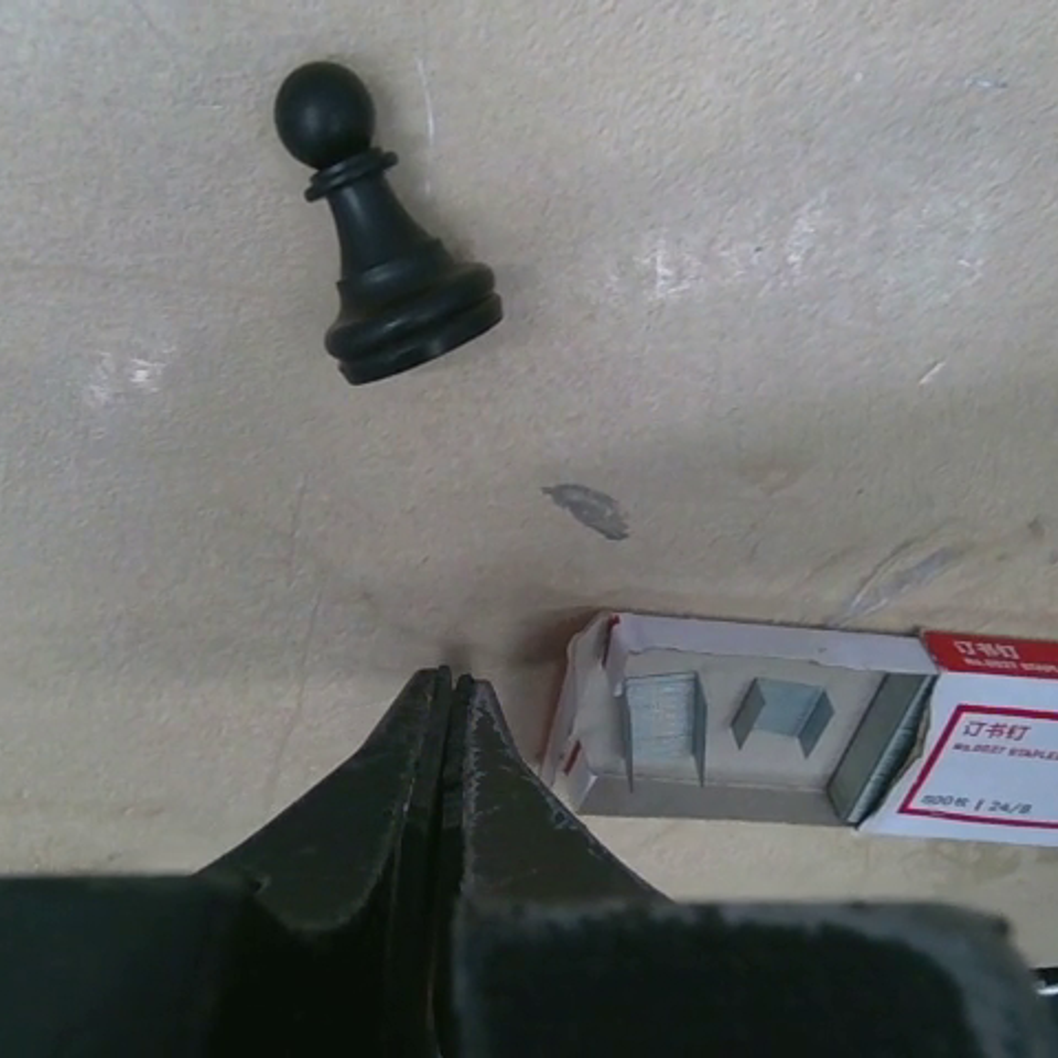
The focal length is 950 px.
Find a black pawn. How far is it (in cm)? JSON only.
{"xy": [422, 303], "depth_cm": 10.2}
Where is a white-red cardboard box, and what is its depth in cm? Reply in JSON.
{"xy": [1006, 739], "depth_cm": 15.4}
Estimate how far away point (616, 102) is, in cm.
10.8
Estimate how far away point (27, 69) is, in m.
0.103
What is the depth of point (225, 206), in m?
0.112
